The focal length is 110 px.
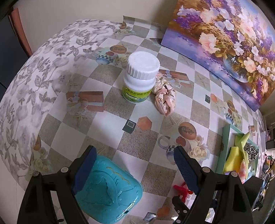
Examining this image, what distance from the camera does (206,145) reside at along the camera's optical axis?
22.6 cm

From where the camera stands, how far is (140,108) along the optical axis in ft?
0.77

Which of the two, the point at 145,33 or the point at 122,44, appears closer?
the point at 122,44

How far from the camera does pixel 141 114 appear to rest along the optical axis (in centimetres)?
22.9

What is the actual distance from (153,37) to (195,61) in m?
0.18

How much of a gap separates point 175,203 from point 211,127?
20.9cm

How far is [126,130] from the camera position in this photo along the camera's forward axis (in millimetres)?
211

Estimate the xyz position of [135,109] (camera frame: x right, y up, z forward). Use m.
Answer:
(-0.004, 0.005, 0.231)

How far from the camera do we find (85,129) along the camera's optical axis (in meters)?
0.20

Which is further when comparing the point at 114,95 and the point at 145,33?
the point at 145,33

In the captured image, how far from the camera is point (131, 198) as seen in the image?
0.320 ft

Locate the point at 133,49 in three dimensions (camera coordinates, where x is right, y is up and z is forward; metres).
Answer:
(-0.009, 0.192, 0.303)

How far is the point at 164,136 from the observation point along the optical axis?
8.60 inches

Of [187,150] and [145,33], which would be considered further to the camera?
[145,33]

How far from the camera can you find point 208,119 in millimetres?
253

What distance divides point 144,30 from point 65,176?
467mm

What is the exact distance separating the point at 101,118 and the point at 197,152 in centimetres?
22.5
